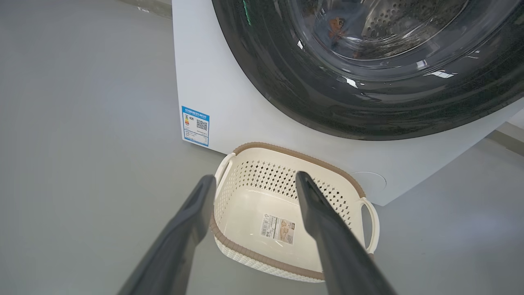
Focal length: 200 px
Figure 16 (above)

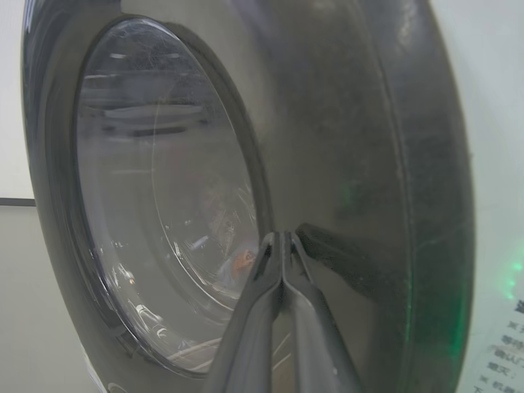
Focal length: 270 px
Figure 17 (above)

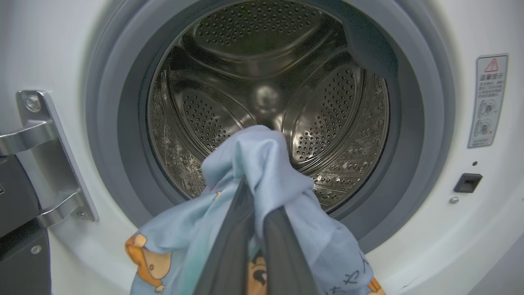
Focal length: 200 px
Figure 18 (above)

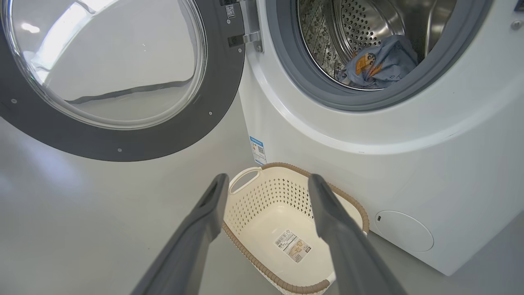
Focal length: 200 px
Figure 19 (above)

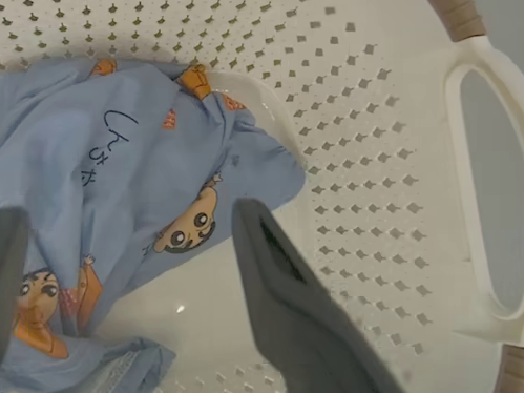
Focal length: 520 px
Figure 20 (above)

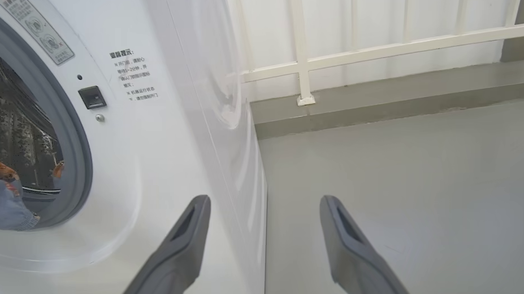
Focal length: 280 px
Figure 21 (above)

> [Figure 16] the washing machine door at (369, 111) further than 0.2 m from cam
Yes.
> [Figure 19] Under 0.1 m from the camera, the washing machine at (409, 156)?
No.
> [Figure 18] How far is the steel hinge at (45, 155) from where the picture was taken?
About 0.159 m.
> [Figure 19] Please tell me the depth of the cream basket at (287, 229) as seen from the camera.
About 0.501 m.
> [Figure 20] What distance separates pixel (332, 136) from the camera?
About 0.281 m.
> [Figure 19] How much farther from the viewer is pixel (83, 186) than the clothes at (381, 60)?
About 0.338 m.
